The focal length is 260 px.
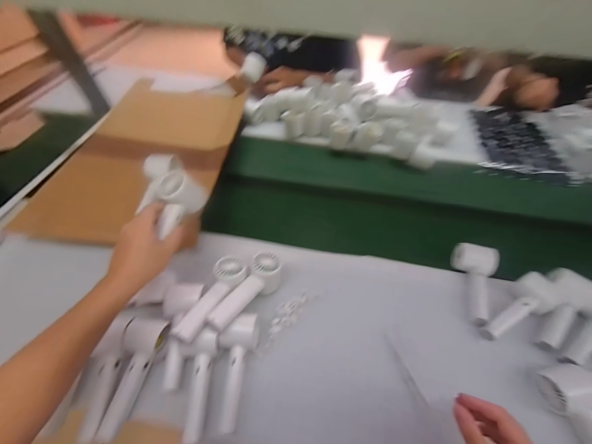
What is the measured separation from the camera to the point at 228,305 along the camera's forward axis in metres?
0.41

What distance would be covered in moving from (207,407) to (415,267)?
0.45 meters

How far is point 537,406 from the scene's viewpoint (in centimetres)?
41.1

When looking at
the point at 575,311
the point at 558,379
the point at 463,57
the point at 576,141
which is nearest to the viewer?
the point at 558,379

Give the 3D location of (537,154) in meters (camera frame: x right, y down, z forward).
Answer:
(0.655, -0.182, 0.708)

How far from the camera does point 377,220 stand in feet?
2.54

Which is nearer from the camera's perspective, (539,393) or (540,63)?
(539,393)

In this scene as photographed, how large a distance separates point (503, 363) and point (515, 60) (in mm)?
1121

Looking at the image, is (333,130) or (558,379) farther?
(333,130)

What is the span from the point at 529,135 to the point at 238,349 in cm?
94.5

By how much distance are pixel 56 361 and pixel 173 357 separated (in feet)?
0.48

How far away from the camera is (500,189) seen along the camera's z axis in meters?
0.72

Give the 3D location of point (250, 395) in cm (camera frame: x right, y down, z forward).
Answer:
(-7.0, 26.9, 40.6)

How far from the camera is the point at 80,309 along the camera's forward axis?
319 mm

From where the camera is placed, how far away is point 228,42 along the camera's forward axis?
95.0 cm

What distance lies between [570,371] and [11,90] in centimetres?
306.4

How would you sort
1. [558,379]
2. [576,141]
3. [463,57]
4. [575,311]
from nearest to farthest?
[558,379] < [575,311] < [576,141] < [463,57]

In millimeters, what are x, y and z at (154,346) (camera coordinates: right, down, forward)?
(-217, 191, 400)

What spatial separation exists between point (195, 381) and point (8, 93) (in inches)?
104.21

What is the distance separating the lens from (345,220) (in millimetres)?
823

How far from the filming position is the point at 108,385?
0.39 m

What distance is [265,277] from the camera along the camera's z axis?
0.46 metres

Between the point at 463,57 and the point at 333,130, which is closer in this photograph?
the point at 333,130
